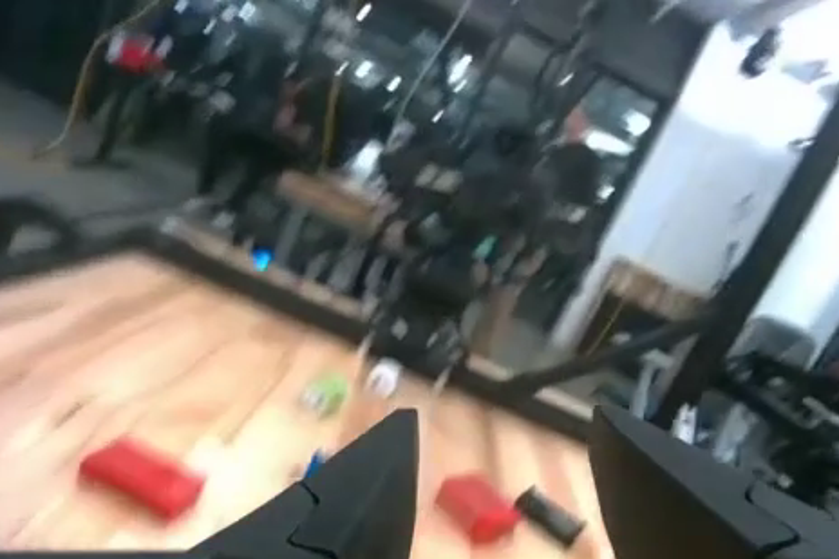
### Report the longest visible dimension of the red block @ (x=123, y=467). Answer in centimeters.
about 6.9 centimetres

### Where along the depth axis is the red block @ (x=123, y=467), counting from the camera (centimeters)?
about 35.7 centimetres

